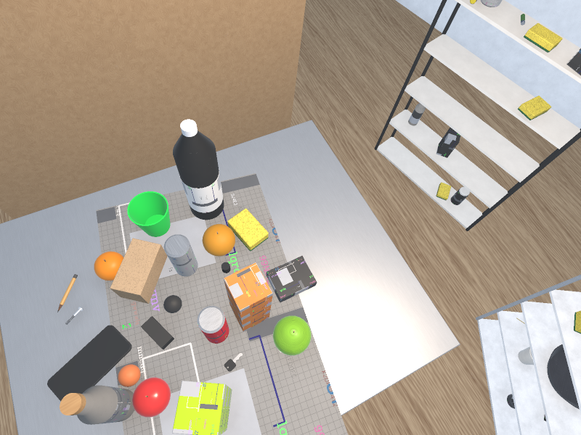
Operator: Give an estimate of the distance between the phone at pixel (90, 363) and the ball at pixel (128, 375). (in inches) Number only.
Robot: 4.0
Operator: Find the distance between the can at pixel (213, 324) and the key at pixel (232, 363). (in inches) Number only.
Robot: 5.8
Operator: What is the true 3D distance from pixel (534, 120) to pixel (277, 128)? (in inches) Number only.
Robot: 41.4
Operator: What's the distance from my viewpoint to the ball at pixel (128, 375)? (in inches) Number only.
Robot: 29.0
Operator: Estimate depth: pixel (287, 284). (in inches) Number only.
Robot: 34.1
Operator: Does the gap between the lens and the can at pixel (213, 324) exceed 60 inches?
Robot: nope
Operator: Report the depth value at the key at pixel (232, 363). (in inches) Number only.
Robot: 31.5
